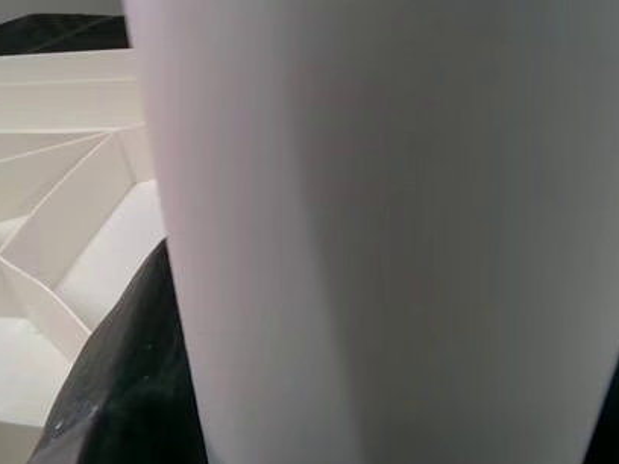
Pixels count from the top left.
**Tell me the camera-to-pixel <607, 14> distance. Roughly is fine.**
Approximately 5 cm

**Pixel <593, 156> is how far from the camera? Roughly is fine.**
Approximately 5 cm

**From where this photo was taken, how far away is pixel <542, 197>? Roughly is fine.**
Approximately 5 cm

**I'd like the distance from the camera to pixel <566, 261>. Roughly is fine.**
Approximately 6 cm

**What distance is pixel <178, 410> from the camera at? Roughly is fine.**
Approximately 6 cm

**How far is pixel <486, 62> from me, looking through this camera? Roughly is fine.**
Approximately 5 cm

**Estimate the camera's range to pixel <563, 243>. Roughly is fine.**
Approximately 6 cm

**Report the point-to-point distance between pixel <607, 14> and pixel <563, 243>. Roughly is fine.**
Approximately 2 cm

